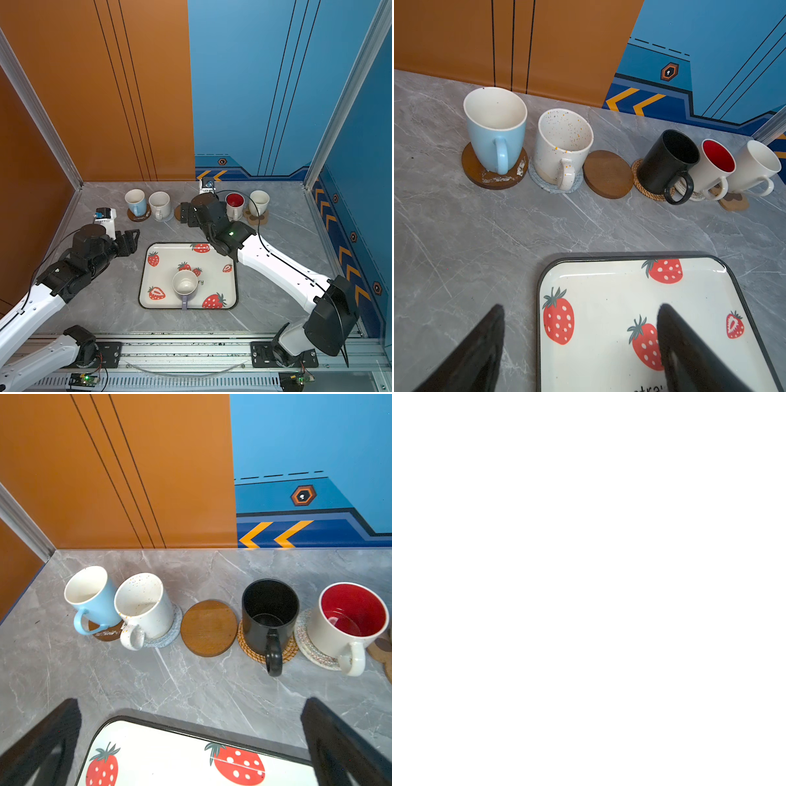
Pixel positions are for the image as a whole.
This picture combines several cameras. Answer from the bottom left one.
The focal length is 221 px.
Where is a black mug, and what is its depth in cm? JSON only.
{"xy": [269, 611], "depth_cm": 40.0}
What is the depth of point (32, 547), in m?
0.690
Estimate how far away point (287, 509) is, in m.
0.470
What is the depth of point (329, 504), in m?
0.443
